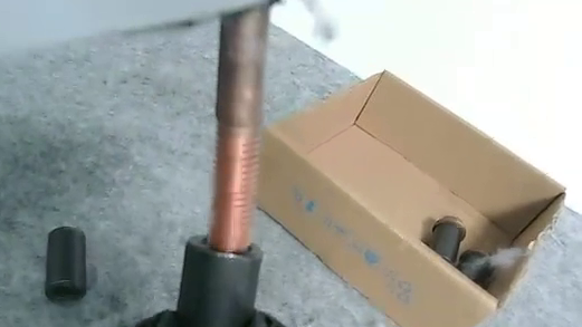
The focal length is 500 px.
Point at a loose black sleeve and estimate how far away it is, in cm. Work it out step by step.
Location: (66, 262)
Edges: (46, 263), (86, 263)
Apparent size = 86 − 46 = 40 px
Actual size ≈ 1.8 cm
Distance from the camera = focal length × actual size / apparent size = 500 × 1.8 / 40 = 22.5 cm
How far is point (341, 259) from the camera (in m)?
0.286
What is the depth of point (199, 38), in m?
0.446
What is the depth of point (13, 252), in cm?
24.6
